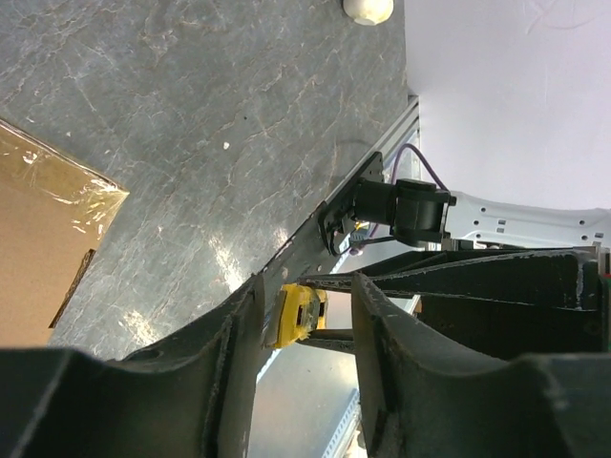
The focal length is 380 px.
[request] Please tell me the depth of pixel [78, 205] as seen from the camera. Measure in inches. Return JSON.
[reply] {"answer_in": 8.3}
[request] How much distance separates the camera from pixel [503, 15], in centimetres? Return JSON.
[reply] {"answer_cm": 59.2}
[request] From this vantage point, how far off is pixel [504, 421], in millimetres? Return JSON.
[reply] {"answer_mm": 37}
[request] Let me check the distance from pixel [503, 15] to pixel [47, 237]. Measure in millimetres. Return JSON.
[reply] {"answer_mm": 690}
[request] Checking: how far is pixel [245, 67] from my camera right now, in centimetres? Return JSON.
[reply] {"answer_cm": 34.6}
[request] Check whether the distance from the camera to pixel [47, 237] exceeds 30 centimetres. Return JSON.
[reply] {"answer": false}
